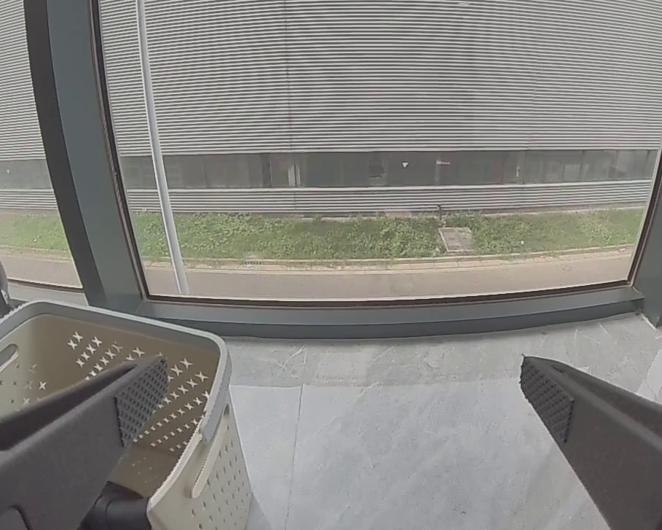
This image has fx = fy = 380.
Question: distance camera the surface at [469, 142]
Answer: Looking through the camera, the surface at [469, 142] is about 77.4 centimeters away.

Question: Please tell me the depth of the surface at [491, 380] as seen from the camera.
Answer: The distance between the lens and the surface at [491, 380] is 82.6 centimeters.

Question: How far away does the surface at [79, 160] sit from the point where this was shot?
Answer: From the lens, the surface at [79, 160] is about 68.6 centimeters away.

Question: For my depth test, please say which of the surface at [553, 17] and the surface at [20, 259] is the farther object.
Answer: Given the surface at [553, 17] and the surface at [20, 259], the farther one from the lens is the surface at [20, 259].

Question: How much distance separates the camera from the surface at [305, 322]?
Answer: From the lens, the surface at [305, 322] is about 96.6 centimeters away.

